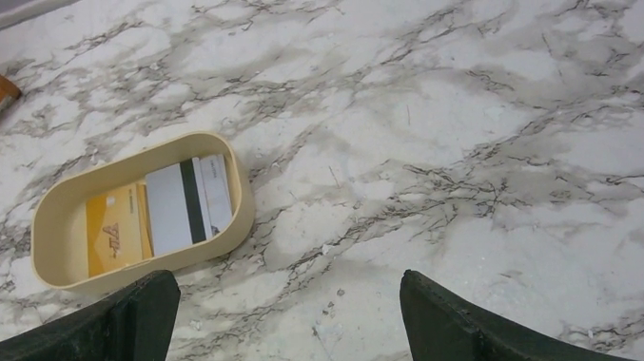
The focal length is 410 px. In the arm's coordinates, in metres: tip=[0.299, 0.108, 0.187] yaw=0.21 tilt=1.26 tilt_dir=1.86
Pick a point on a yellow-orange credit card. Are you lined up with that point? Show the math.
Yellow-orange credit card: pixel (112, 207)
Going straight down, the gripper lands at: (352, 337)
Error right in the picture: about -0.211 m
Error up in the picture: about 0.121 m
Picture right, in the arm's axes = (cos(yaw), sin(yaw)) = (cos(0.21), sin(0.21)) = (0.978, 0.208)
Picture up, in the arm's axes = (-sin(yaw), cos(yaw)) = (-0.208, 0.978)
Move = error right * picture right + error up * picture up = -0.211 * (0.978, 0.208) + 0.121 * (-0.208, 0.978) = (-0.232, 0.074) m
New position = tip + move = (0.299, 0.108) + (-0.232, 0.074) = (0.067, 0.182) m
Distance to move = sqrt((-0.232)^2 + 0.074^2) = 0.244 m
Lined up (within 0.02 m)? 0.244 >= 0.02, so no
